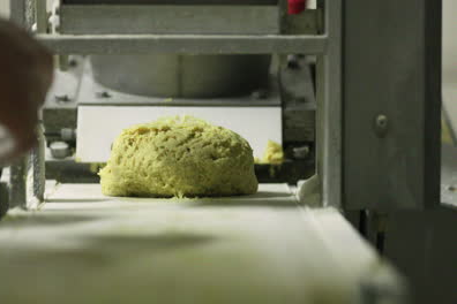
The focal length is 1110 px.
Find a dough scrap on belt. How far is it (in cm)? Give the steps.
Position in the image: (179, 161)
Endpoints: (107, 161), (253, 160)
Span in pixels = sqrt((253 - 107)^2 + (161 - 160)^2) = 146 px
True span ≈ 17.5 cm
Distance from the camera = focal length * true span / span in pixels = 1110 * 17.5 / 146 = 133.0 cm
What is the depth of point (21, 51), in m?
1.01
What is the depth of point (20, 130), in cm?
101.7
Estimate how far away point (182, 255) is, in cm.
101.5
